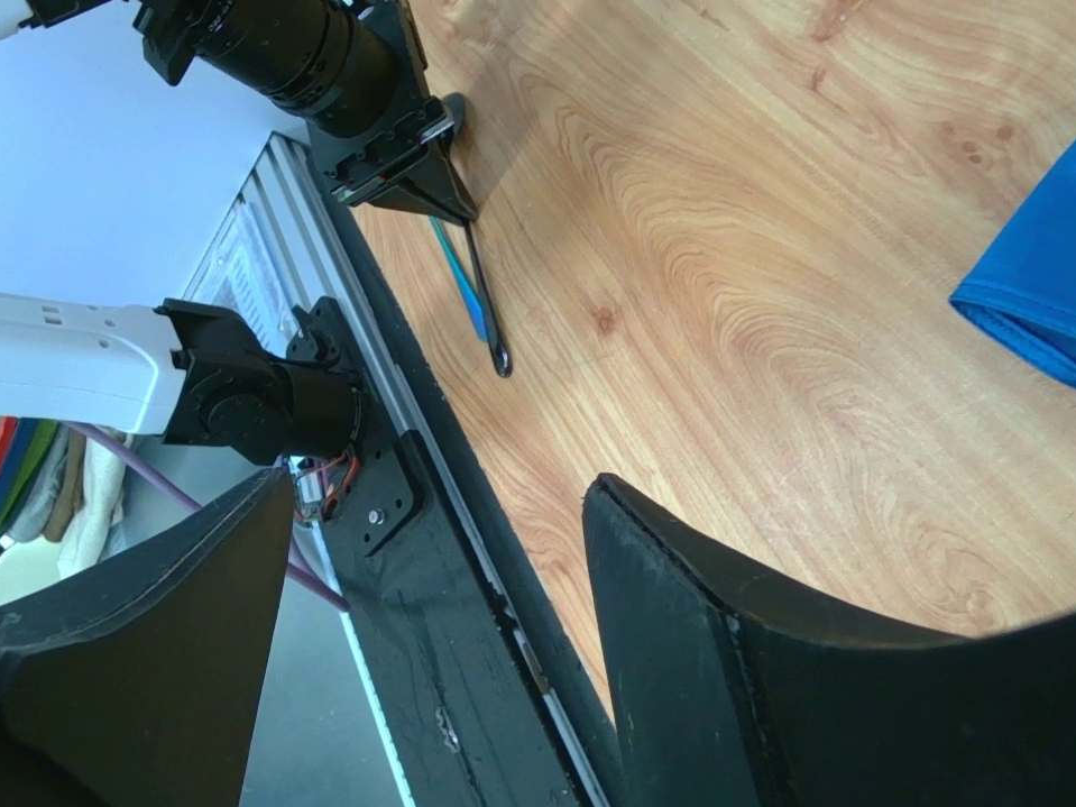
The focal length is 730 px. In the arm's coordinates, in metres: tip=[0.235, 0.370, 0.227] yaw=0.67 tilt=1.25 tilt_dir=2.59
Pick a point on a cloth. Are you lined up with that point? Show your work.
Cloth: pixel (1060, 293)
Where the gripper would land if it went straight down: (817, 521)
Gap right in the image ≈ 0.090 m
Gap up in the image ≈ 0.065 m
Image right, in the arm's axes = (cos(yaw), sin(yaw)) = (cos(0.67), sin(0.67)) = (0.784, 0.621)
Image up, in the arm's axes = (-sin(yaw), cos(yaw)) = (-0.621, 0.784)
Move = gap right × image right + gap up × image up = 0.090 × (0.784, 0.621) + 0.065 × (-0.621, 0.784) = (0.030, 0.107) m
New position = tip + move = (0.235, 0.370) + (0.030, 0.107) = (0.265, 0.477) m
Distance to move = √(0.030² + 0.107²) = 0.111 m
Lined up (within 0.02 m)? 0.111 ≥ 0.02, so no
